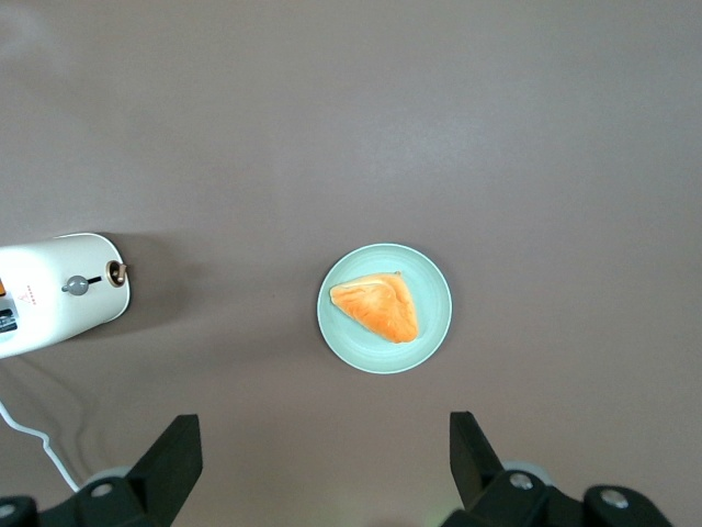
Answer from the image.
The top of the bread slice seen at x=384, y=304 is 0.037m above the table.
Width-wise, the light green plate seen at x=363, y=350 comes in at 0.202m.
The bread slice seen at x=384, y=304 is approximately 0.095m in width.
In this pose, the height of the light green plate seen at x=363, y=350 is 0.018m.
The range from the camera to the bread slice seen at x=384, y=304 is 0.616m.
